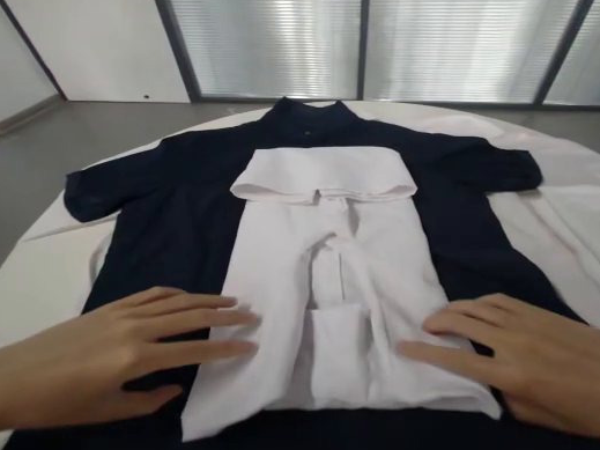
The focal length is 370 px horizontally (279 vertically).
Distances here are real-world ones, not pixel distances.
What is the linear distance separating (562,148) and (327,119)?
38.3 cm

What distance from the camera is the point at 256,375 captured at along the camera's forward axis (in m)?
0.298

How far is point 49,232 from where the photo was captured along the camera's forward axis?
1.615 ft

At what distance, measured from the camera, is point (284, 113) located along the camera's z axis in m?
0.628

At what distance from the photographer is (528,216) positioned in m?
0.417

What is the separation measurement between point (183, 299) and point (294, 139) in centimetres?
37.4

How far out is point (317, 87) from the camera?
5.146 meters

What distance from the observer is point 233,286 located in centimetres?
39.0

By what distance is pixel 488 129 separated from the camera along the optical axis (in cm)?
55.9

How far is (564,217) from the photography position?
393 mm

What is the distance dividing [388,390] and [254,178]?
0.316 meters

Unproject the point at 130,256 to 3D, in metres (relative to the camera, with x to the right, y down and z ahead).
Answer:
(-0.187, 0.038, 0.448)

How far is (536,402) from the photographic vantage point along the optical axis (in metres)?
0.259

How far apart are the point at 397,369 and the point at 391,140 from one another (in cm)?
41.1

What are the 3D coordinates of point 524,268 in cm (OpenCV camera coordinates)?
(21.5, 5.0, 36.3)

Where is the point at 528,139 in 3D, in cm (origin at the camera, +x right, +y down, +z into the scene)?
(37.2, -18.3, 54.4)

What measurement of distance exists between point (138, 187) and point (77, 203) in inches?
3.12

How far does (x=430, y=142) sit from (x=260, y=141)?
0.277 m
